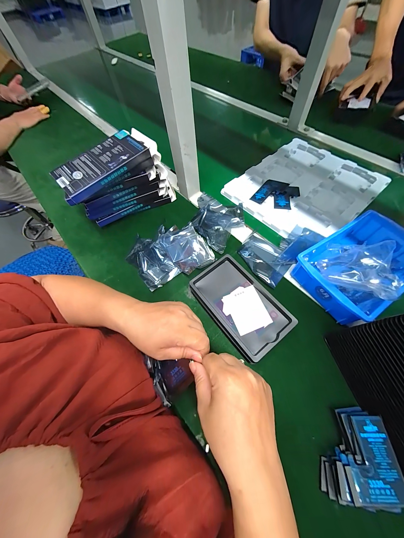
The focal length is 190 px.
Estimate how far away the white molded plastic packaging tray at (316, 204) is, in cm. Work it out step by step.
Opposite edges: (220, 192), (390, 179)
Actual span ≈ 42.5 cm
Apparent span = √((390 - 220)² + (192 - 179)²) = 170 px
Distance = focal length · actual span / apparent span = 190 · 42.5 / 170 = 47.5 cm
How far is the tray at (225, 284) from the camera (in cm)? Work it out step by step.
Opposite edges: (205, 269), (276, 344)
Actual span ≈ 17.7 cm
Apparent span = √((276 - 205)² + (344 - 269)²) = 103 px
Distance = focal length · actual span / apparent span = 190 · 17.7 / 103 = 32.7 cm
